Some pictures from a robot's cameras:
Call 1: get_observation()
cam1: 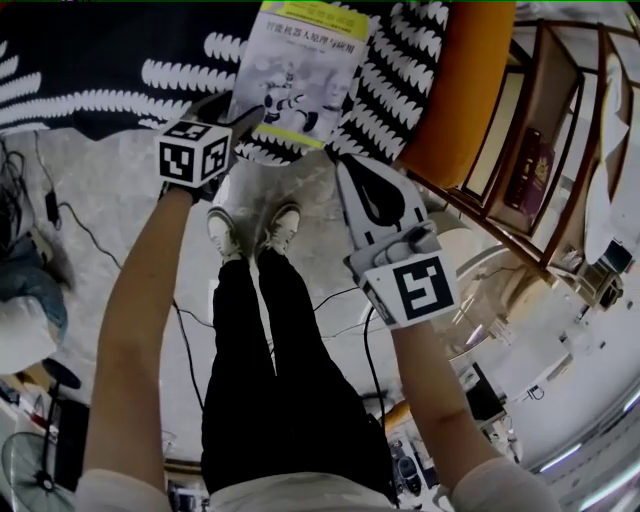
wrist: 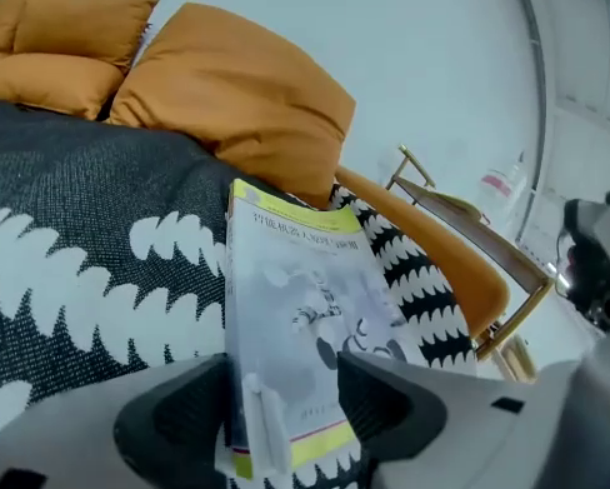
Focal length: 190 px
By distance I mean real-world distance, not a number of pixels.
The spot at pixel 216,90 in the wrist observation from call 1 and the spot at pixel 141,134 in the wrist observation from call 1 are 183 mm apart.
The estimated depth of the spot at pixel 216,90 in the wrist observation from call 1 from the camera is 276 mm.
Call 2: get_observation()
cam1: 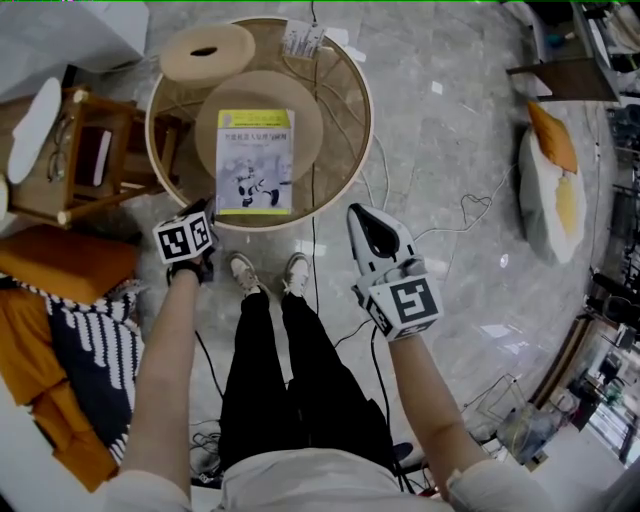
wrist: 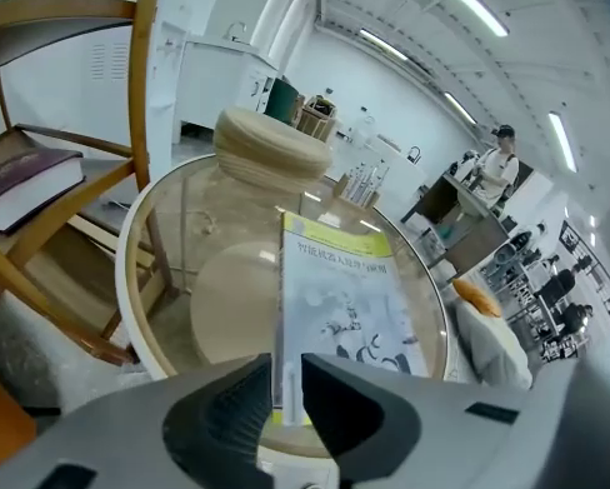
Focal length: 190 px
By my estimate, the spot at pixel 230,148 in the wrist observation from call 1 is 321 mm from the camera.
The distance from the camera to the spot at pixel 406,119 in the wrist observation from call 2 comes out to 4854 mm.
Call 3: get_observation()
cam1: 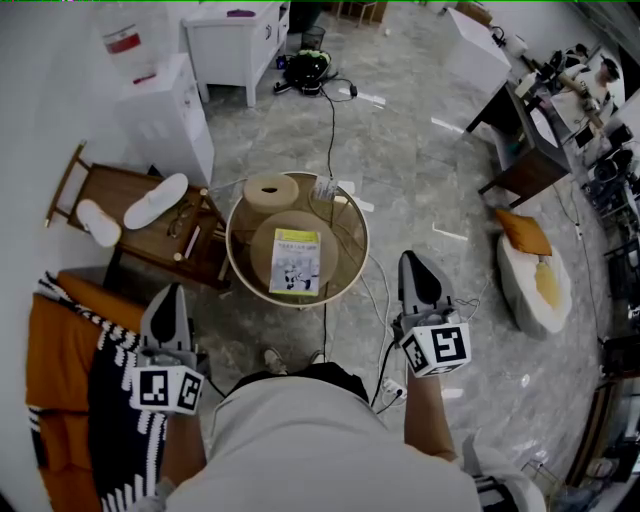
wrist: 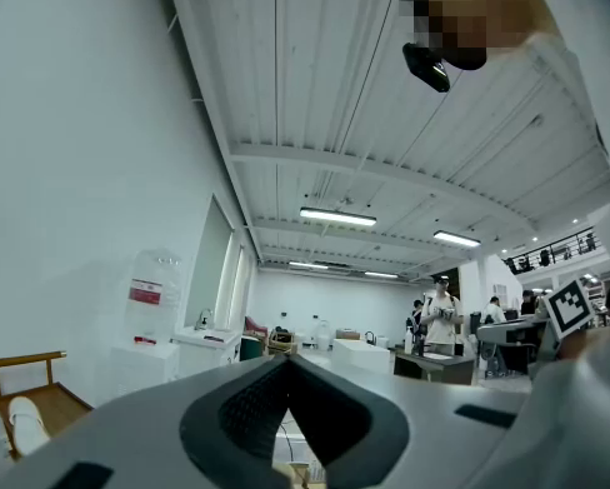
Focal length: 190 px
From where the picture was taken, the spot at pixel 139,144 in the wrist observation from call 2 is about 189 mm away.
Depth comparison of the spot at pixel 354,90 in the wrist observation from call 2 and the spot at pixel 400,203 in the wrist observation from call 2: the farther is the spot at pixel 354,90 in the wrist observation from call 2.
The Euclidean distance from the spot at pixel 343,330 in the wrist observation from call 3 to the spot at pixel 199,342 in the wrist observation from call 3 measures 4504 mm.
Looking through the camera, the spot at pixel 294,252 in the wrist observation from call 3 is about 4983 mm away.
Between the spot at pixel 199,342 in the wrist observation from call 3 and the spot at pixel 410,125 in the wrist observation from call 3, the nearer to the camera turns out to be the spot at pixel 199,342 in the wrist observation from call 3.
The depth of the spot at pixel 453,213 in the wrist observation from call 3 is 3026 mm.
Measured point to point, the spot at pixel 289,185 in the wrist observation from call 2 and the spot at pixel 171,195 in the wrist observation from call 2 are 199 mm apart.
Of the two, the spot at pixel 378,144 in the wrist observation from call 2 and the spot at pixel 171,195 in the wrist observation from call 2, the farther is the spot at pixel 378,144 in the wrist observation from call 2.
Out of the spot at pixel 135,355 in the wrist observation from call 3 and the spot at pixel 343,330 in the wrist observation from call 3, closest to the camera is the spot at pixel 135,355 in the wrist observation from call 3.
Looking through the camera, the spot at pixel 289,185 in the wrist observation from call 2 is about 332 mm away.
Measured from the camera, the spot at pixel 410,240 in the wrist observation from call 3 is 4253 mm away.
